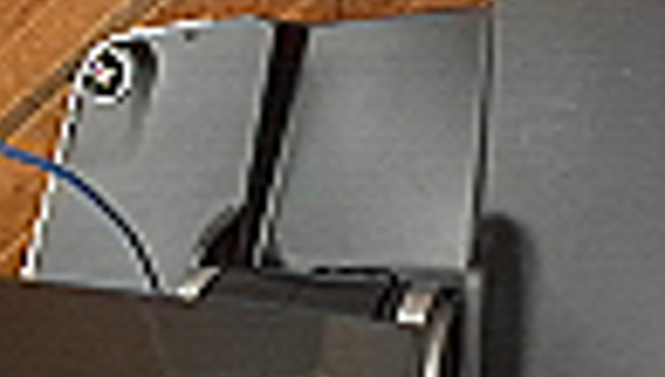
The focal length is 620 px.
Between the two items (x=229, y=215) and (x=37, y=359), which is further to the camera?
(x=229, y=215)

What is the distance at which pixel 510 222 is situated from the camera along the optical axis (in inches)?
16.34

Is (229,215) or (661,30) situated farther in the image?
(229,215)

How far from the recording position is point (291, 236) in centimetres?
50.0

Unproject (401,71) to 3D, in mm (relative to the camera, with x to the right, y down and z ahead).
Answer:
(57, -98, 519)

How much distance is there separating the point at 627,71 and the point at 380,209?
197 millimetres

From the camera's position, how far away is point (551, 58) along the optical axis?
1.440ft

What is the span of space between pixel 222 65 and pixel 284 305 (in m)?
0.274

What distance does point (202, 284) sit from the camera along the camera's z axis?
0.386m

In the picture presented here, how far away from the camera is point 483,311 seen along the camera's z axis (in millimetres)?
405

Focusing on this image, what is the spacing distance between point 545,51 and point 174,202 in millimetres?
318

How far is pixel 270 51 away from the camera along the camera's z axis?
535 mm

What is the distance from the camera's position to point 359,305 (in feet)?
1.134

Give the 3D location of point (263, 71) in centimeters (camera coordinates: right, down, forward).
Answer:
(-5.9, -10.0, 52.9)

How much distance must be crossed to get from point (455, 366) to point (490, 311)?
50 mm

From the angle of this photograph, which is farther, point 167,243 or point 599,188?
point 167,243

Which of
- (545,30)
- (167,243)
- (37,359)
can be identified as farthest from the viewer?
(167,243)

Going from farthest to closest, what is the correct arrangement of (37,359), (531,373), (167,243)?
(167,243), (531,373), (37,359)

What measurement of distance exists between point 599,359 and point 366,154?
225mm

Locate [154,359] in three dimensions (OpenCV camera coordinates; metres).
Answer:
(-0.053, 0.051, 0.184)

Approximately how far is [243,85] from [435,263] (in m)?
0.225

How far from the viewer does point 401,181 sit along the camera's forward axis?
482 millimetres

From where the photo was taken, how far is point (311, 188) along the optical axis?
0.509m
